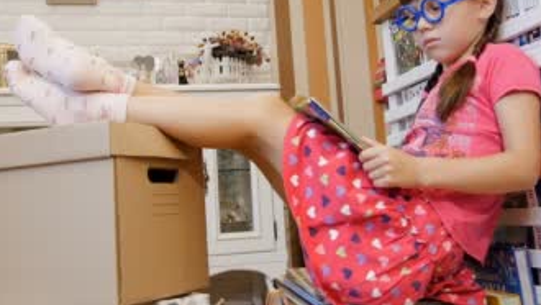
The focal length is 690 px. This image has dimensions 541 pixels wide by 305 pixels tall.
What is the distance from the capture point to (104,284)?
1142 mm

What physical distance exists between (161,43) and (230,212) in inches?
36.7

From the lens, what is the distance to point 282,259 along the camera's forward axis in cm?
279

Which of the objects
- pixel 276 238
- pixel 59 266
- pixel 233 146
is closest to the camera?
pixel 59 266

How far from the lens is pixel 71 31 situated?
10.3ft

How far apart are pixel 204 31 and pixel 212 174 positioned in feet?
2.68

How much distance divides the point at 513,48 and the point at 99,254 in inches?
31.8

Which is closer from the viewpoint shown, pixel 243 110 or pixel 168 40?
pixel 243 110

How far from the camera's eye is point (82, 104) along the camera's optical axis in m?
1.39

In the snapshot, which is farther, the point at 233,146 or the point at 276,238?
the point at 276,238

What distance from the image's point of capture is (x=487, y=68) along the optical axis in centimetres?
123

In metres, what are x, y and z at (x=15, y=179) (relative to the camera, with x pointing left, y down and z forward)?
(0.46, 0.05, 1.26)

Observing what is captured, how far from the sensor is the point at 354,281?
1140 mm

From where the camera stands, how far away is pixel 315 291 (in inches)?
49.4

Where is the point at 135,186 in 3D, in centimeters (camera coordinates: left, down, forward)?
(24, 6, 122)

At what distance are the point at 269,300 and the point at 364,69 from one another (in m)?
2.31

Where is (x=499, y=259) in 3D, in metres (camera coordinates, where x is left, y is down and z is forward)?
(-0.44, 0.21, 1.35)

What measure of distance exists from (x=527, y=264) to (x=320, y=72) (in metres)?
2.14

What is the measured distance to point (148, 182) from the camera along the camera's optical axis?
127 centimetres

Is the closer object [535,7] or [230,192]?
[535,7]

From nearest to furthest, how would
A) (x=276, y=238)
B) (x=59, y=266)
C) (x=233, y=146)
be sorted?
(x=59, y=266) → (x=233, y=146) → (x=276, y=238)

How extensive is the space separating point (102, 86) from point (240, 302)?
1.93 metres

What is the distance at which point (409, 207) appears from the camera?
4.07 feet
